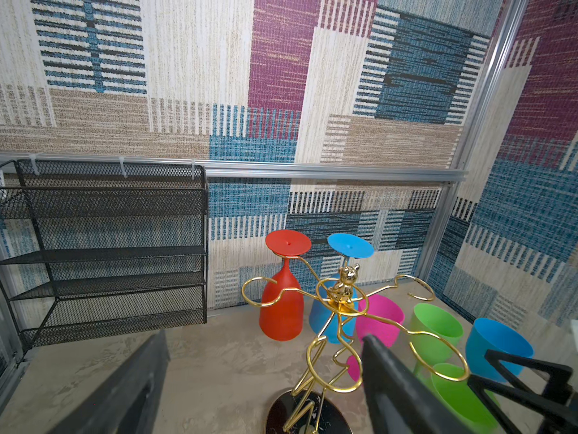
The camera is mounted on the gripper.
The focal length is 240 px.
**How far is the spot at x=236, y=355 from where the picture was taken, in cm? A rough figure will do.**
Roughly 56 centimeters from the viewpoint.

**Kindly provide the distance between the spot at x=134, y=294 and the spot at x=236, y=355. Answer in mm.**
~279 millimeters

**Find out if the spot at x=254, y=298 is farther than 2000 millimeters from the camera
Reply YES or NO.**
NO

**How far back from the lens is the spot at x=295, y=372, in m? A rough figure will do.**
The camera is 0.54 meters from the spot at x=295, y=372.

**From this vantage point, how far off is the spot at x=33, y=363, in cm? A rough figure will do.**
Estimated at 45 centimeters.

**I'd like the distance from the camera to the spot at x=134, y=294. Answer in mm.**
Depth: 554 millimeters.

